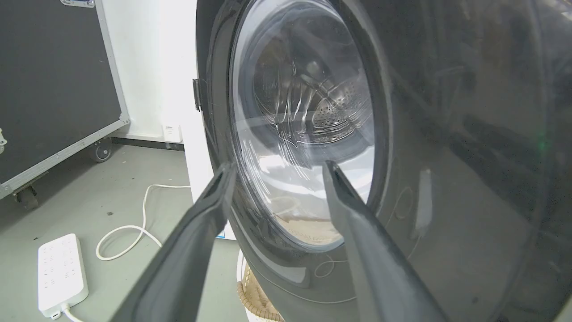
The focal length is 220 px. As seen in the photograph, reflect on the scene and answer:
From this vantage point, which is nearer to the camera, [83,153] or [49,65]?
[49,65]

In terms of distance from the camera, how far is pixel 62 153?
796 mm

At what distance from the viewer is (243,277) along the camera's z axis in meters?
0.45

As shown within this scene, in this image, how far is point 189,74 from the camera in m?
0.43

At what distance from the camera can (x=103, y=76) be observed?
93.7 cm

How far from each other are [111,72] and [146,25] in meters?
0.28

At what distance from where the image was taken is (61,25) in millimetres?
726

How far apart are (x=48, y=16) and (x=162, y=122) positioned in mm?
555

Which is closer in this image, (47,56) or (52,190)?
(47,56)

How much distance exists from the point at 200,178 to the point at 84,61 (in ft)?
2.56

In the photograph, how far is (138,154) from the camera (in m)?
1.13

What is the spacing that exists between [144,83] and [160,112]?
14.8 cm

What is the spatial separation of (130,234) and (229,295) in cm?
39.8

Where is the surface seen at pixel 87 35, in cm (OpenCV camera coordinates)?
(-78.4, -48.0, 83.0)

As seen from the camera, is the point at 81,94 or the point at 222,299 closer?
the point at 222,299

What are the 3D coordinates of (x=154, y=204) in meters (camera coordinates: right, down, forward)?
(-0.486, 0.184, 0.817)

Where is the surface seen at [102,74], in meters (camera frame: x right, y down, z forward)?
(-0.795, -0.355, 0.927)

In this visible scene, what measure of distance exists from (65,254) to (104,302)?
20.8 centimetres

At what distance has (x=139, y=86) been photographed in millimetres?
1035

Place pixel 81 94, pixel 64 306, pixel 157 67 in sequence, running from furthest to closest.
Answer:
pixel 157 67, pixel 81 94, pixel 64 306

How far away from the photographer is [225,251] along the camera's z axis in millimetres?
653

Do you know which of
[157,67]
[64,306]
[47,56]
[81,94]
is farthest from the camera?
[157,67]

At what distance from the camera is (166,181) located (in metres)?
0.94
